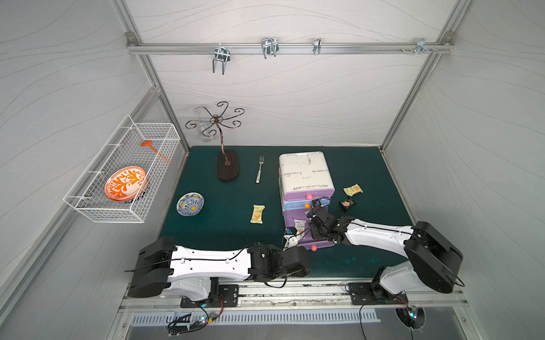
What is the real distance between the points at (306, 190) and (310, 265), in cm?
29.0
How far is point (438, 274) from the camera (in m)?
0.430
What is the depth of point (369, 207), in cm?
99.7
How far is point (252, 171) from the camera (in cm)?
111.3
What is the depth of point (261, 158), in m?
1.170
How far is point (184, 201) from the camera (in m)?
0.963
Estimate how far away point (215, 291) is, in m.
0.661
